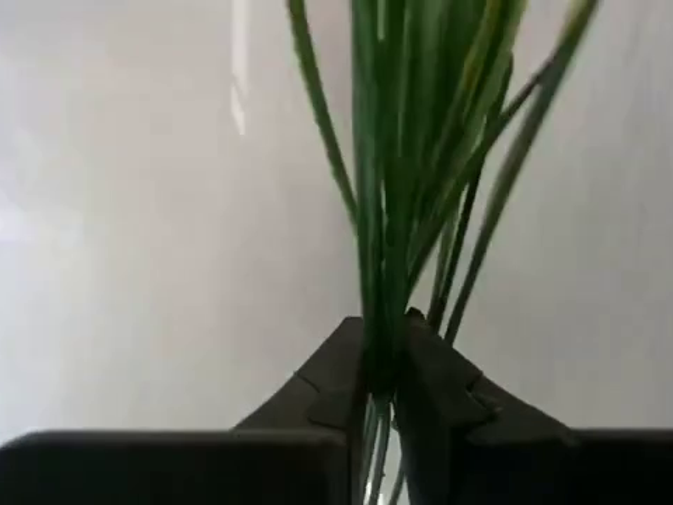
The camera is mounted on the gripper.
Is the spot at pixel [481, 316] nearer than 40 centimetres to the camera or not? Yep.
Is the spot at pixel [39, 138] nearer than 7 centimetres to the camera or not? Nope.
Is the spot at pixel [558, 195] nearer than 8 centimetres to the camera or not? Nope.
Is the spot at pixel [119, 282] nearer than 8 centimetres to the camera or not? Nope.
